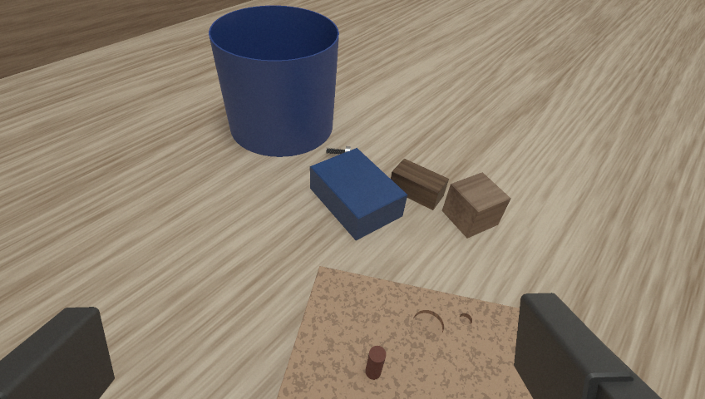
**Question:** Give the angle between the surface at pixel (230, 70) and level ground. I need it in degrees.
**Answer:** 88

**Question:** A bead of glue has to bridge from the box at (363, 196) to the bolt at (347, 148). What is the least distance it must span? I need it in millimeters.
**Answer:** 13

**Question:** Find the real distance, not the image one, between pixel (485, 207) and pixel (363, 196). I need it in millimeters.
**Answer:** 90

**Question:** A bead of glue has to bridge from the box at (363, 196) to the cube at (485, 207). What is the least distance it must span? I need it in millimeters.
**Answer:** 34

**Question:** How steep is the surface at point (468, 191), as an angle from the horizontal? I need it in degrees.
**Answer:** 0

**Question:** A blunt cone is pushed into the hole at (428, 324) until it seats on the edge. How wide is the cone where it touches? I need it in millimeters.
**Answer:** 20

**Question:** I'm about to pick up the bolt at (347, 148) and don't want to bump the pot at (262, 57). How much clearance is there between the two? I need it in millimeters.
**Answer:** 12

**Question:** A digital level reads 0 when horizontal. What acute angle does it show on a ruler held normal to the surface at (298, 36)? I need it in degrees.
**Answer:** 2

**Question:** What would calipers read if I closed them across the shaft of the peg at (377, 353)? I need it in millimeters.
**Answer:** 9

